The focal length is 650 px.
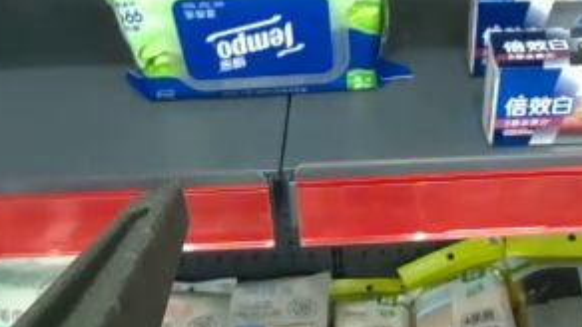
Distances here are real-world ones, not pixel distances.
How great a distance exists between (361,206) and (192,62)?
0.151m

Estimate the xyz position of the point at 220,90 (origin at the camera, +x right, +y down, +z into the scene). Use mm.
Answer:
(-46, -48, 463)

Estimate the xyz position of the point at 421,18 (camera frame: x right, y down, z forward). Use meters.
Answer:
(0.108, -0.118, 0.537)

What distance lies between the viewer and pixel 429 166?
15.04 inches

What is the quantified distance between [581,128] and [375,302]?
0.471 metres

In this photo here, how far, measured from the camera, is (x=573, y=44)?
0.369 m

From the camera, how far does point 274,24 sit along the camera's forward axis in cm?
42.7

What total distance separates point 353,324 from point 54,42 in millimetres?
443

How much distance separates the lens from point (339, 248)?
2.793 ft

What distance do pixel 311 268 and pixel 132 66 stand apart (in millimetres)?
425

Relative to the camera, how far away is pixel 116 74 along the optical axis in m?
0.512

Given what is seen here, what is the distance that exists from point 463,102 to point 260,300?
0.460 metres

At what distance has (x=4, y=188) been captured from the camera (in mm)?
417

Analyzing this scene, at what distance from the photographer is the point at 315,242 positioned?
39.2 cm

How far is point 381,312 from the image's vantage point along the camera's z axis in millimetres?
781

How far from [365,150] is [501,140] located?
0.272 ft

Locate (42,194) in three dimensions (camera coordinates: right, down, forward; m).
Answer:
(-0.147, 0.020, 0.414)

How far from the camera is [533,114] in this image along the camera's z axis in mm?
374
